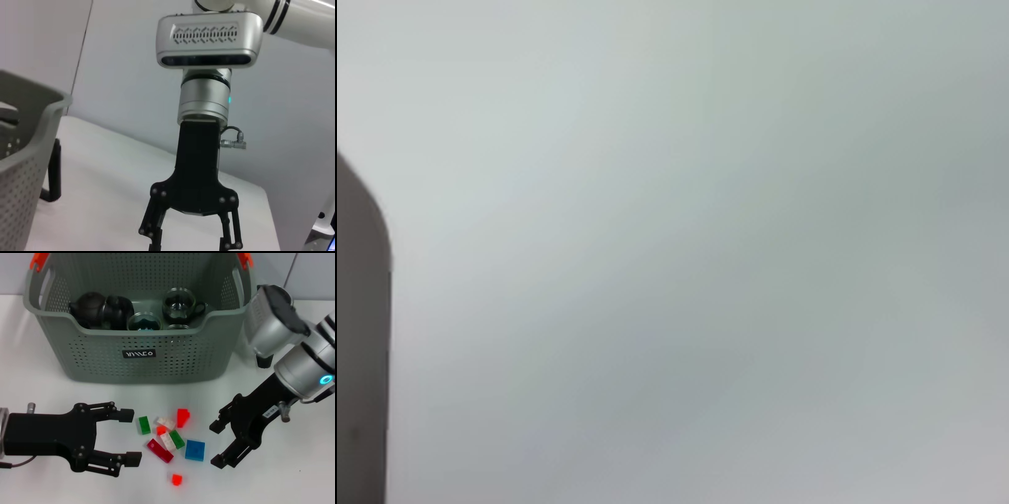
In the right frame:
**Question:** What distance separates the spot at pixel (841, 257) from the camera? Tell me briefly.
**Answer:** Estimated at 32.5 centimetres.

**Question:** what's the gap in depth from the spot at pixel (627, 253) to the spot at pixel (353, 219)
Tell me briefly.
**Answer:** 45.1 centimetres, approximately.

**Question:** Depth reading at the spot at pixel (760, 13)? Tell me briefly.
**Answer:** About 36.4 centimetres.

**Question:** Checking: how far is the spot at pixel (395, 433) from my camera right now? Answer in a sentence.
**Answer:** It's about 34.7 centimetres away.

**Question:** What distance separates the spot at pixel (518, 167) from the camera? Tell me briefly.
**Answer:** 36.8 centimetres.

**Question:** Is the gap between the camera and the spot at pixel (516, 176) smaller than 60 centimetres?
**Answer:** yes

